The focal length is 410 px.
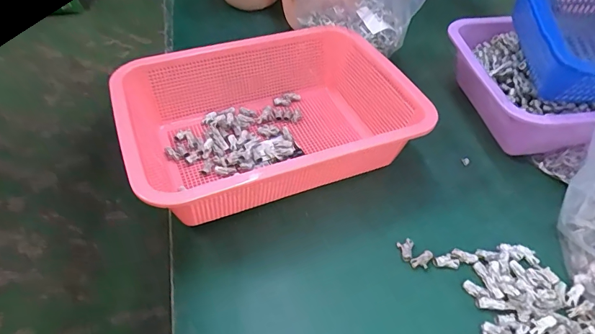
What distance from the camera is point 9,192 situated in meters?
1.28

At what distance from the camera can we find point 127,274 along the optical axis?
1104mm

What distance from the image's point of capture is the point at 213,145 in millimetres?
454

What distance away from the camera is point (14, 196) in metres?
1.28

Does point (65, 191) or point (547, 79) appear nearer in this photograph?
point (547, 79)

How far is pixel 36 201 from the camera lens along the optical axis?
1281 mm

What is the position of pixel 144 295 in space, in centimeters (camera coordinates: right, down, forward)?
(-40.1, 33.7, 106.4)

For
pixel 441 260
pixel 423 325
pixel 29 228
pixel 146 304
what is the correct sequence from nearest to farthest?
pixel 423 325 < pixel 441 260 < pixel 146 304 < pixel 29 228

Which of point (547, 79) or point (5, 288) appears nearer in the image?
point (547, 79)

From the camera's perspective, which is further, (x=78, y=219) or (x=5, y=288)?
(x=78, y=219)

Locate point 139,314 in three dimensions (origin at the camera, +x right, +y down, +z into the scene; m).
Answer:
(-0.405, 0.379, 1.041)

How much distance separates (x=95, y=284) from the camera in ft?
3.56

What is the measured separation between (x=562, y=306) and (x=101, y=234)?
1166mm

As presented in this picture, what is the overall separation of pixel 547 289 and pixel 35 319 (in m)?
1.15

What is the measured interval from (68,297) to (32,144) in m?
0.54

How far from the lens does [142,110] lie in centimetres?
44.4

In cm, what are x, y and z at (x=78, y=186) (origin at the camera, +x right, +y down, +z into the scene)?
(-71.0, 6.4, 131.9)

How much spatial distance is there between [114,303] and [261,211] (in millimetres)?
833

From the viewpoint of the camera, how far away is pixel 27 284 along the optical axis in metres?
1.10

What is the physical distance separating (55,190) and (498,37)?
1342 mm

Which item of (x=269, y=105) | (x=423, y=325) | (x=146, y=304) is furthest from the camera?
(x=146, y=304)

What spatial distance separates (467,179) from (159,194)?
331mm

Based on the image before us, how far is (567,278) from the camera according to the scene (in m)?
0.37
